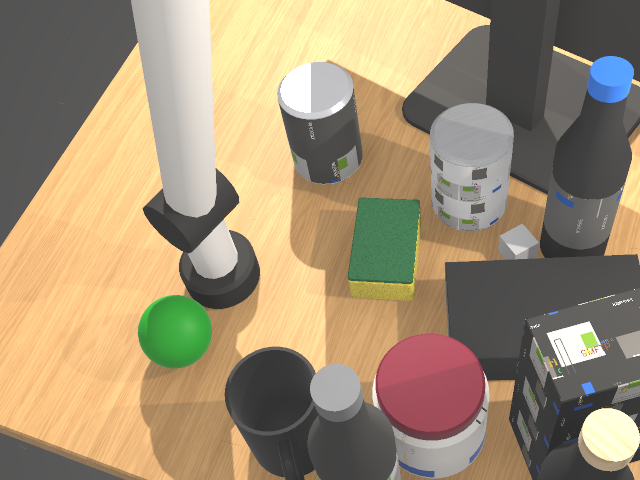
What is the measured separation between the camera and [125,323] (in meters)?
0.798

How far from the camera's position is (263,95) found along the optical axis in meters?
0.942

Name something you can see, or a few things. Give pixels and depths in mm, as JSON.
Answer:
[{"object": "block", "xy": [518, 244], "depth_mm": 759}, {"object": "can", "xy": [470, 165], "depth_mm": 715}]

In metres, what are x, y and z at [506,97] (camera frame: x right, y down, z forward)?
(0.190, -0.145, 0.836)

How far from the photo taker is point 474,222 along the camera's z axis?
0.787 metres

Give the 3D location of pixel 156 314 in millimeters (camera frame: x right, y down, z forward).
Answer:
(-144, 65, 722)

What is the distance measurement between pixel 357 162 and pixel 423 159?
7.0 centimetres

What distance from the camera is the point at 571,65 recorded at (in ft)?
2.927

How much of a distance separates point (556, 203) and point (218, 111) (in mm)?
412

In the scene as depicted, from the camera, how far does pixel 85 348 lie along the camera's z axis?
2.588ft

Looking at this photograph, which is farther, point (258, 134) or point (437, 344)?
point (258, 134)

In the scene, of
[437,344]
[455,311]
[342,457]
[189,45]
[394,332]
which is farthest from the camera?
[394,332]

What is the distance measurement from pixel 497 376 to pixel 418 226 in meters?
0.161

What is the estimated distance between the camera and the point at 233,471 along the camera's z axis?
703mm

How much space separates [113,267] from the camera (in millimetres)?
837

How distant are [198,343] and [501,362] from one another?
10.32 inches

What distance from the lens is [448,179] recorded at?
743 mm

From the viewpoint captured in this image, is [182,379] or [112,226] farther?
[112,226]
